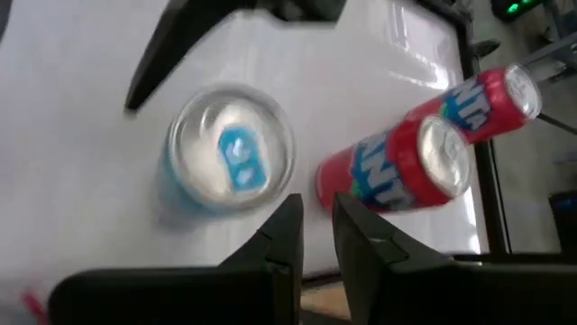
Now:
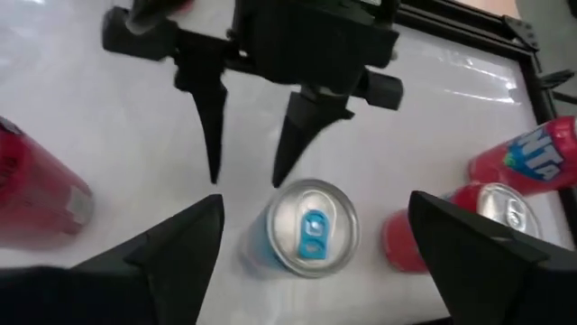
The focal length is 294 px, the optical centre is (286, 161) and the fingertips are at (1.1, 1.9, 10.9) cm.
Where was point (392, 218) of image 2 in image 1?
[328, 162]
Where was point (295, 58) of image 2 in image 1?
out of view
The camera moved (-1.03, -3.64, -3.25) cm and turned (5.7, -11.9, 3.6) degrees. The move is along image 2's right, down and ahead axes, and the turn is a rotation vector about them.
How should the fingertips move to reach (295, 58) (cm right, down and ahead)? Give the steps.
In image 1: out of view, so can't triangulate
Depth by eye ≈ 13.6 cm
Right of the camera = (x − centre x) × depth ÷ focal length = (295 − 286) × 13.6 ÷ 294 = 0.4 cm
Down from the camera = (y − centre y) × depth ÷ focal length = (58 − 161) × 13.6 ÷ 294 = -4.8 cm
From the fingertips = (right, down, depth) − fingertips = (0.4, -4.8, 13.6) − (1.1, 1.9, 10.9) = (-0.7, -6.7, 2.7) cm
If I closed now, would that point be between the fingertips? no
